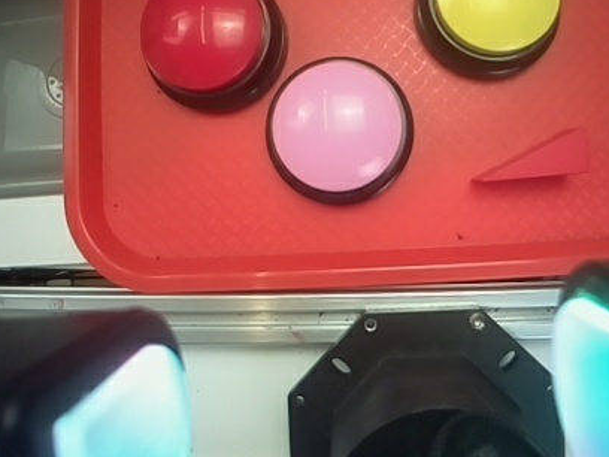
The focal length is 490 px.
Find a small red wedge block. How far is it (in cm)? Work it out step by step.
Pixel: (539, 162)
Edge pixels: (489, 169), (588, 148)
Apparent size = sqrt((588 - 489)^2 + (169 - 148)^2) = 101 px
Actual size: about 5.7 cm
Depth = focal length * actual size / apparent size = 490 * 5.7 / 101 = 27.7 cm
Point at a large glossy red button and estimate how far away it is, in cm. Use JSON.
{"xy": [209, 32], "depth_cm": 27.0}
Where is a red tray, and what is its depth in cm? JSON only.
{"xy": [190, 233], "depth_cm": 30.2}
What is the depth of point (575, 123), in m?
0.304
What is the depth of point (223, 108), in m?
0.300
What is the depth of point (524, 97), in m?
0.305
